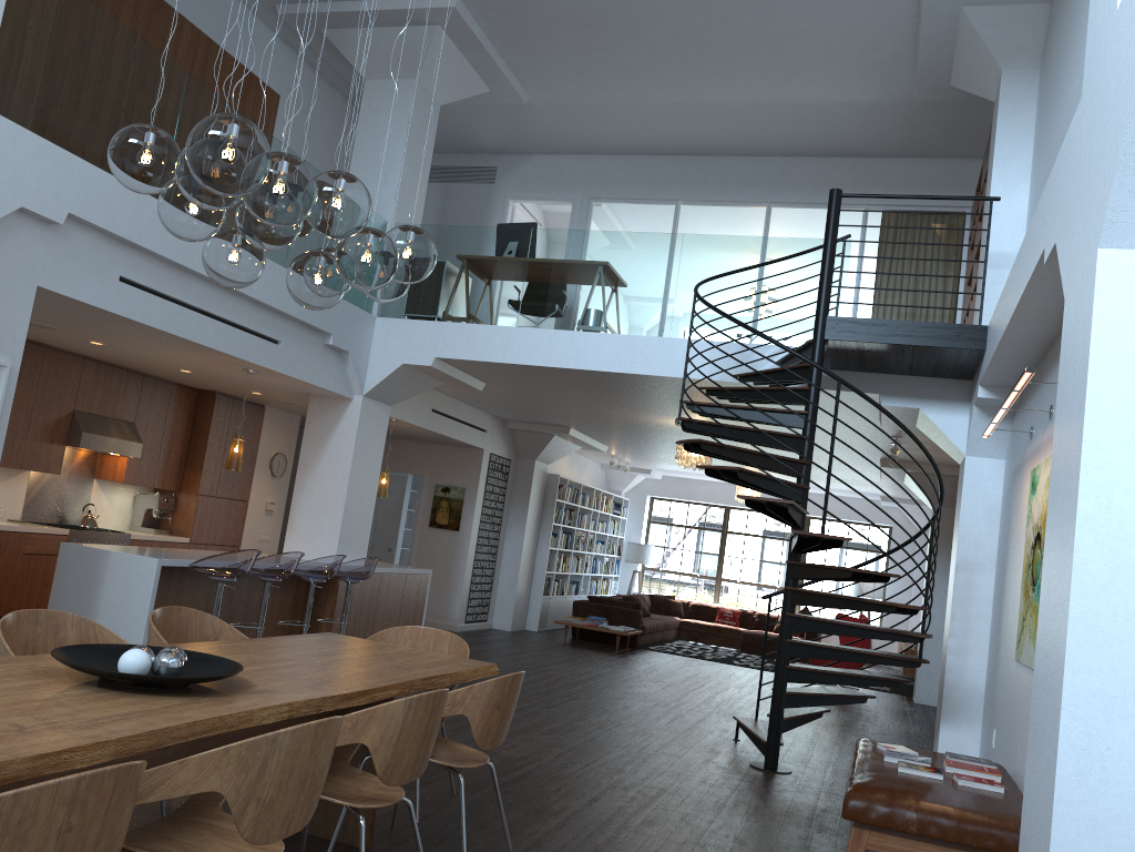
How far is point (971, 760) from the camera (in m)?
5.663
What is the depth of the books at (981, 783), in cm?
507.7
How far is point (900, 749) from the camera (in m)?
5.760
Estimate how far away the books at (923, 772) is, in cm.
519.1
